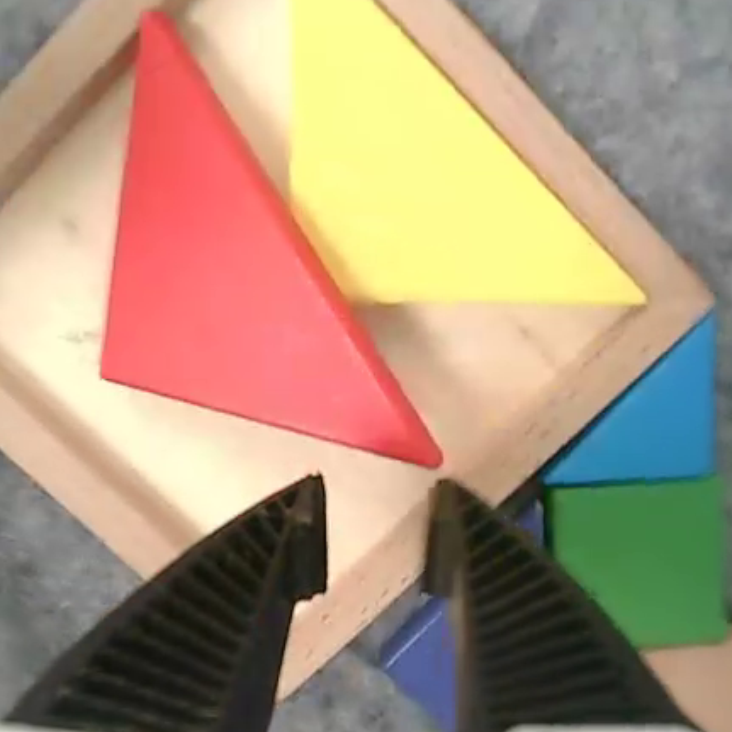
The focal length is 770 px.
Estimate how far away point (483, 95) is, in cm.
14.4
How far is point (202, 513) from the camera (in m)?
0.16
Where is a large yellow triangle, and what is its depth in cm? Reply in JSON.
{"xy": [416, 204], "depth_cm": 14.7}
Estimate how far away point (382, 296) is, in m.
0.15
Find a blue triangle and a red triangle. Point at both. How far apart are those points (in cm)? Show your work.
Blue triangle: at (654, 433), depth ≈ 15.5 cm
Red triangle: at (231, 320), depth ≈ 14.1 cm
Gap in the image plane ≈ 8.5 cm
Depth gap = 15.5 - 14.1 = 1.4 cm
Straight-line distance = √(gap in the image plane² + depth gap²) = √(8.5² + 1.4²) = 8.6 cm
